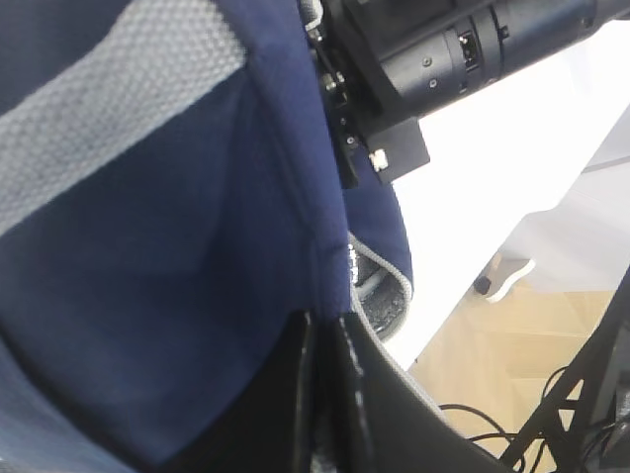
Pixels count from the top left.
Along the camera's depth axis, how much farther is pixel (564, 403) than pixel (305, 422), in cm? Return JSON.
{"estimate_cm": 50.0}
